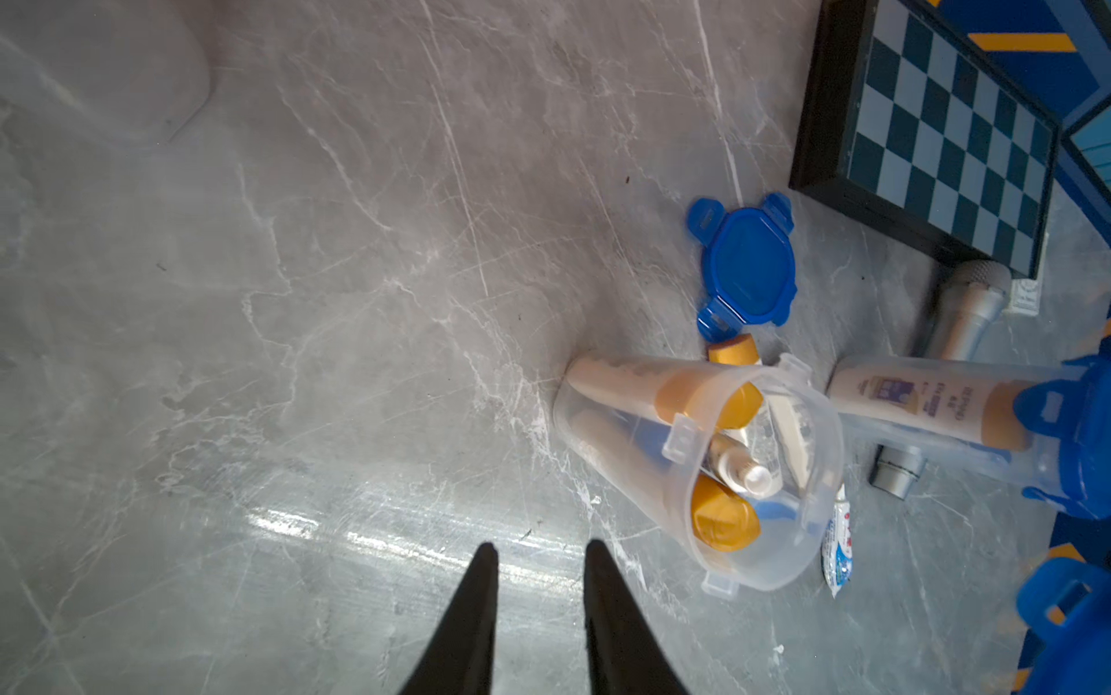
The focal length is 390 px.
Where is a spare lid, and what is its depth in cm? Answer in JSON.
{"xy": [747, 264], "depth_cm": 30.4}
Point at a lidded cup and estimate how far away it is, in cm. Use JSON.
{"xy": [939, 409], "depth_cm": 28.0}
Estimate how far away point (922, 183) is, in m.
0.329
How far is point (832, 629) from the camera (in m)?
0.380
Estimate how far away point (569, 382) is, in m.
0.259
